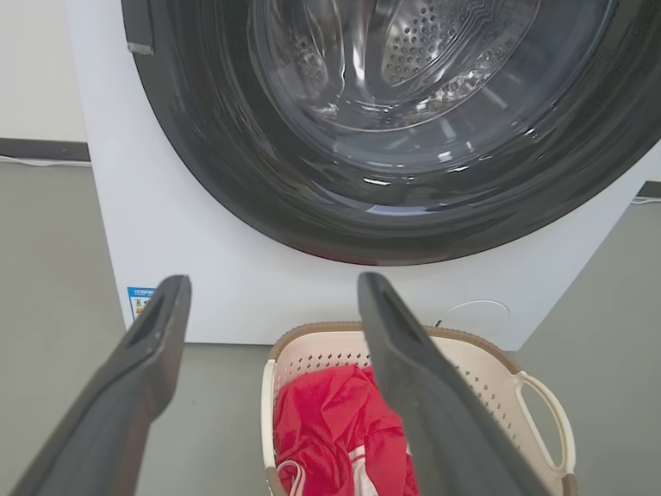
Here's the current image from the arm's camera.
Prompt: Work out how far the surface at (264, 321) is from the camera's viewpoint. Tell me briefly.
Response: Around 23.8 inches.

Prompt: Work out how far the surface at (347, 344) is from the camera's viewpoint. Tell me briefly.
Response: Around 21.5 inches.

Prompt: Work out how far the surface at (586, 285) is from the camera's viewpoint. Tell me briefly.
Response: Around 39.3 inches.

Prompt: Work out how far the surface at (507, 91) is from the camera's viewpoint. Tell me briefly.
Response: Around 18.7 inches.

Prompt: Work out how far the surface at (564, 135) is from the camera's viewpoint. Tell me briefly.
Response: Around 18.2 inches.

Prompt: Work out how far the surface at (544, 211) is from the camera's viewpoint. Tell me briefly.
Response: Around 19.2 inches.

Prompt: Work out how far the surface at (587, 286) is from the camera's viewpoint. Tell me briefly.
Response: It's 39.4 inches away.

